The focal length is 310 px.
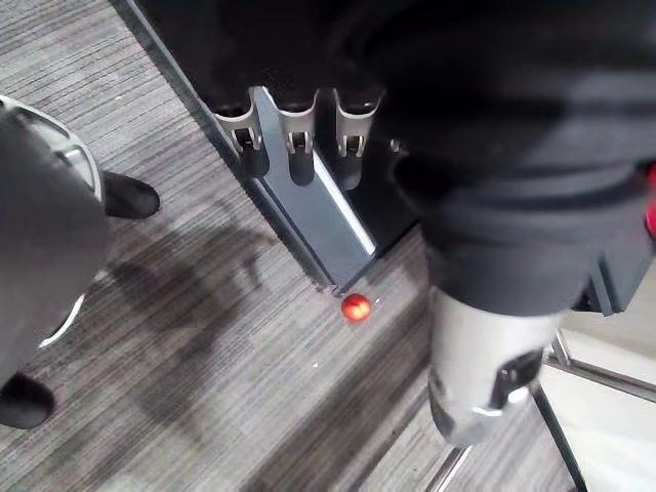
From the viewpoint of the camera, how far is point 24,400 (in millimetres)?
446

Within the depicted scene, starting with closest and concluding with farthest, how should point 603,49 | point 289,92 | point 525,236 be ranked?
point 603,49 → point 525,236 → point 289,92

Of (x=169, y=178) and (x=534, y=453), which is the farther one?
(x=534, y=453)

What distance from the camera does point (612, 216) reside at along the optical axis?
0.062m

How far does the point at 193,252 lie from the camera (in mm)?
547

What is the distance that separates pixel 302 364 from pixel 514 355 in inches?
22.80

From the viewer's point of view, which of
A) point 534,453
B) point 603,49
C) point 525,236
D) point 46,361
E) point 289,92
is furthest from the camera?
point 534,453

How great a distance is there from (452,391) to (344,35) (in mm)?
108

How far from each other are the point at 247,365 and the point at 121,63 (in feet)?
1.808

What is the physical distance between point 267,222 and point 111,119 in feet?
0.954

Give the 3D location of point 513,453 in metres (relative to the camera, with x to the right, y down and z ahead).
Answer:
(0.488, 0.554, 0.867)

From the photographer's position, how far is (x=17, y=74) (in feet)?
1.467

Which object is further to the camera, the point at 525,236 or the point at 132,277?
the point at 132,277

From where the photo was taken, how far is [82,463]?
1.616 ft

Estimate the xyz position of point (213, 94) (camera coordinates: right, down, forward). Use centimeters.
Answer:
(-3.8, -4.9, 9.6)

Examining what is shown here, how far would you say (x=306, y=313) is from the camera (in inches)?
24.65

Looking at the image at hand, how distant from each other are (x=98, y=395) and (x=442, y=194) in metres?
0.641

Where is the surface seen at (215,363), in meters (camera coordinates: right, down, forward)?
(-0.221, 0.197, 0.562)

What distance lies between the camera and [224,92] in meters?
0.096

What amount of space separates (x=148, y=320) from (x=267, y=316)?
7.77 inches

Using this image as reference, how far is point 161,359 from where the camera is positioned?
532mm

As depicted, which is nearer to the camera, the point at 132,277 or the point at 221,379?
the point at 132,277

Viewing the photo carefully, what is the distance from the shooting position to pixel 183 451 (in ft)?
1.787
